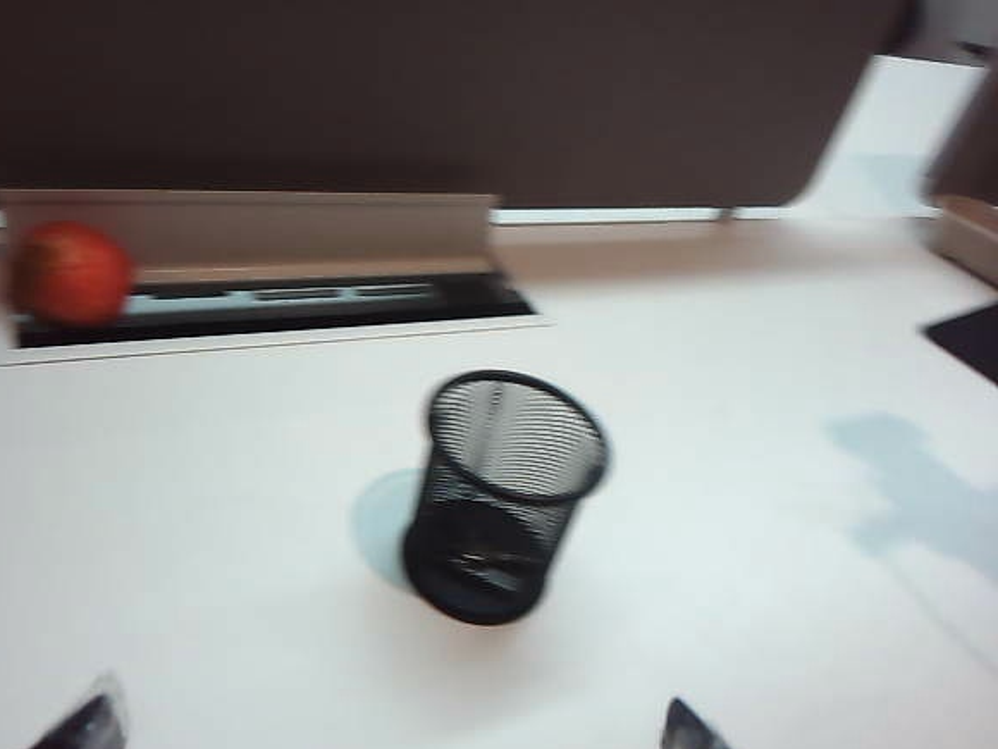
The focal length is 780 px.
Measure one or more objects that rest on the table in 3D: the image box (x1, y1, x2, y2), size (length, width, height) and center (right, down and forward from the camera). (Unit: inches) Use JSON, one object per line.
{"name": "black mesh pen holder", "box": [404, 370, 607, 625], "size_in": [3.3, 3.3, 3.8], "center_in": [-0.1, 2.6, 15.5]}

